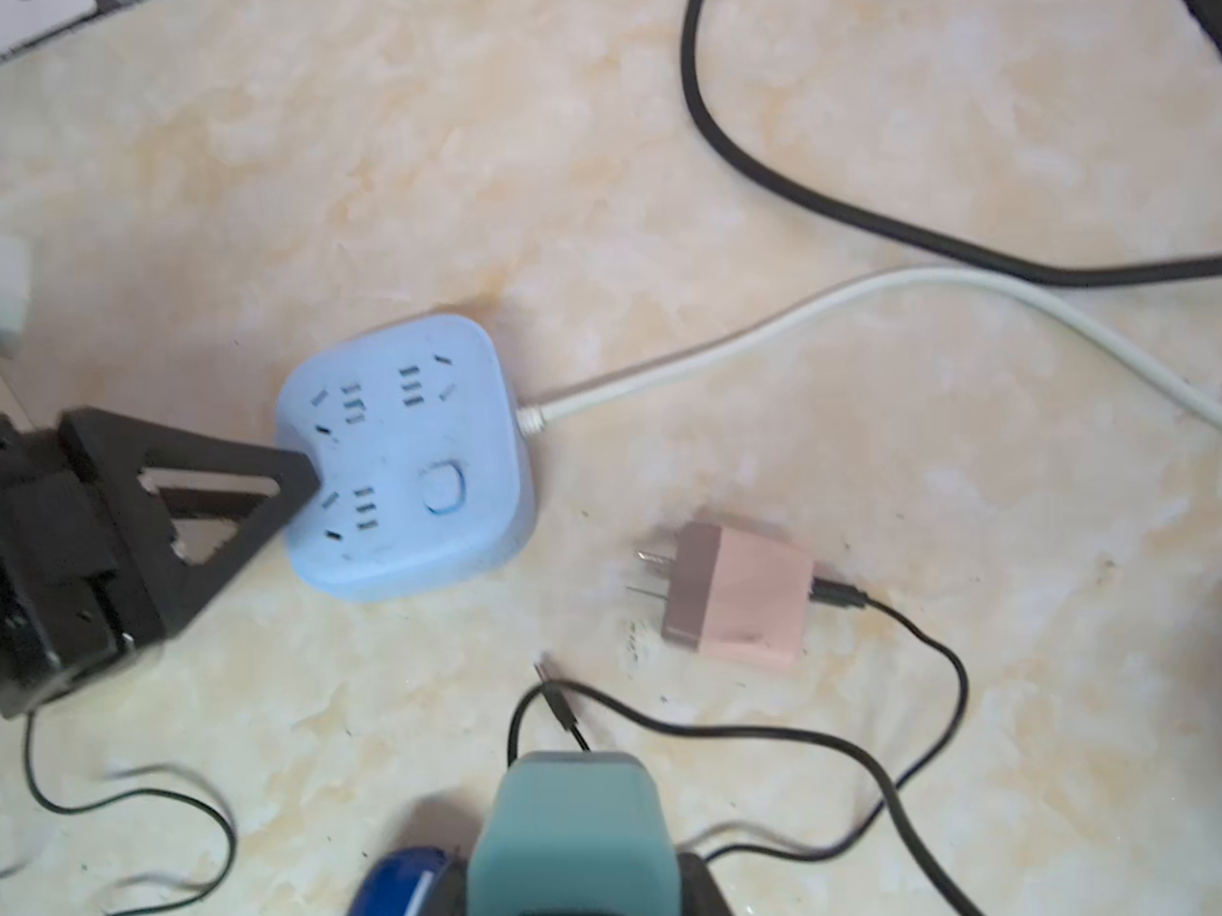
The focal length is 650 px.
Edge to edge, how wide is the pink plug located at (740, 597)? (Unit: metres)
The real width of the pink plug located at (740, 597) is roughly 0.047 metres.
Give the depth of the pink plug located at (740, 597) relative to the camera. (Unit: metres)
The pink plug located at (740, 597) is at a depth of 0.221 metres.
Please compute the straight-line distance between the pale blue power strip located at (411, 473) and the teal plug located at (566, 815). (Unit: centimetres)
The teal plug located at (566, 815) lies at a distance from the pale blue power strip located at (411, 473) of about 18.8 centimetres.
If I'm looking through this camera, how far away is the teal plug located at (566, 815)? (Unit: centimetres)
The teal plug located at (566, 815) appears at a camera distance of 8.4 centimetres.
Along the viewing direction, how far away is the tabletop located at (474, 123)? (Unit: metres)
The z-distance from the camera to the tabletop located at (474, 123) is 0.330 metres.
